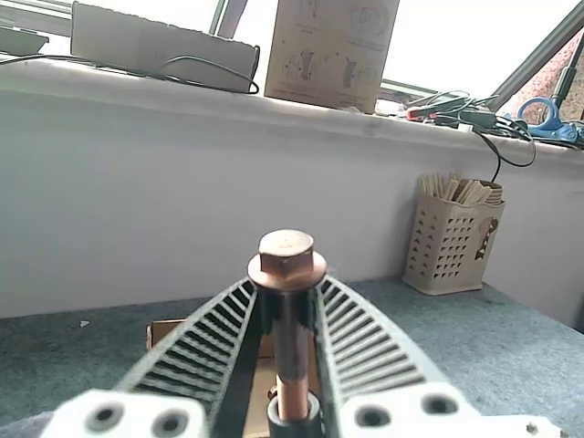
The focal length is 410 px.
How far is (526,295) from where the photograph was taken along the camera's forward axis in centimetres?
90.6

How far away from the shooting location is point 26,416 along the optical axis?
12.73 inches

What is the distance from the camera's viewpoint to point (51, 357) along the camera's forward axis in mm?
395

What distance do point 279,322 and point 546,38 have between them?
1.143 m

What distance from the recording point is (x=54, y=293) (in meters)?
0.456

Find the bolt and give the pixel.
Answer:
(290, 357)

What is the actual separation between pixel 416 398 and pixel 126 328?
0.444 m

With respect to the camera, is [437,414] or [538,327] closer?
[437,414]

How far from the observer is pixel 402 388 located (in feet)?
0.265

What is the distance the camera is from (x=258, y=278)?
0.121 metres

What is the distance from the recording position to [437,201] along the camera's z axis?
63.8 centimetres

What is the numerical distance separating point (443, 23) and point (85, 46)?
0.881m

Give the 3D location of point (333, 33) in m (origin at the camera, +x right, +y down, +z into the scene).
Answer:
(0.054, -0.242, 0.538)

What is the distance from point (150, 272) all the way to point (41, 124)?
0.655 feet

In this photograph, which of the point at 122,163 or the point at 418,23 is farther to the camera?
the point at 418,23

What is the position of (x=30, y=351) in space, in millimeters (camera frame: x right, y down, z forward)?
(-252, 128, 397)

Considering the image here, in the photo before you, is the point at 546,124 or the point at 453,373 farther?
the point at 546,124

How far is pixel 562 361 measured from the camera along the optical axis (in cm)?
53.8
